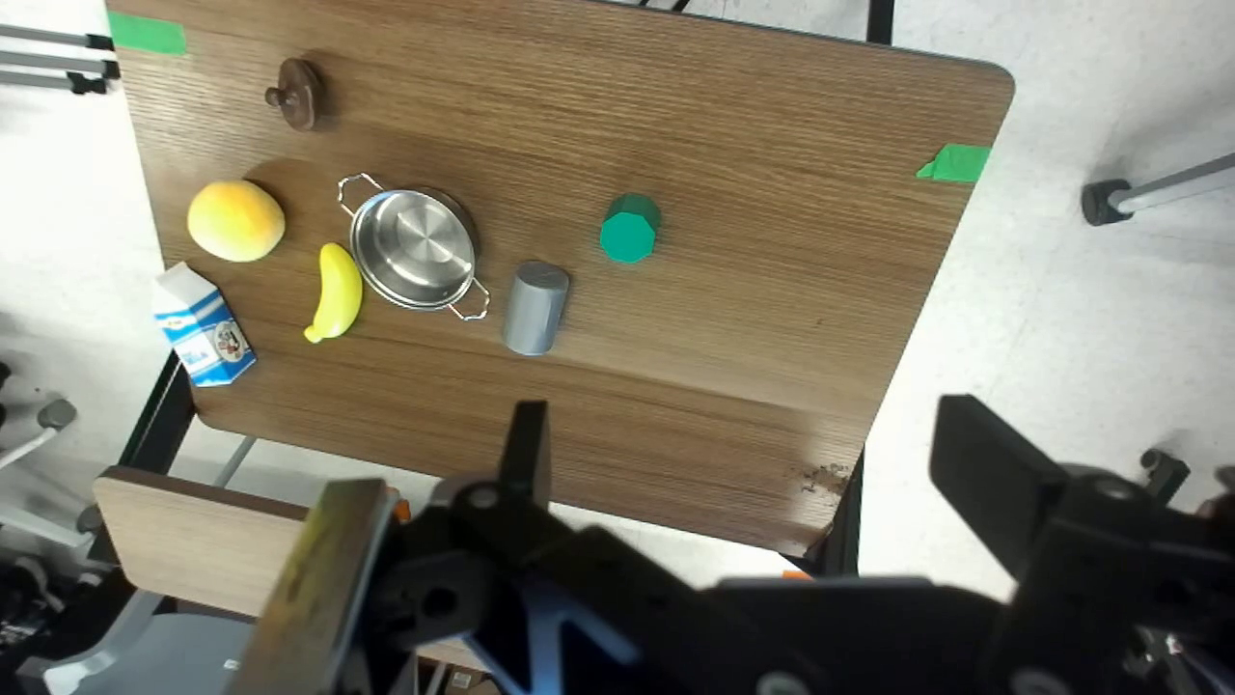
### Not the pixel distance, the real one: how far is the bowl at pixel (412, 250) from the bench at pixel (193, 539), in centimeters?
31.8cm

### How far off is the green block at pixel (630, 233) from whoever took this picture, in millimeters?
487mm

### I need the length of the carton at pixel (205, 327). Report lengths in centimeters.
11.0cm

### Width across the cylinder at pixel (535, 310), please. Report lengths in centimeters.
4.2cm

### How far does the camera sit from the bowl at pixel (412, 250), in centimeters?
56.7cm

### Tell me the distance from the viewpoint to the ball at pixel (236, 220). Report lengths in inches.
21.4in

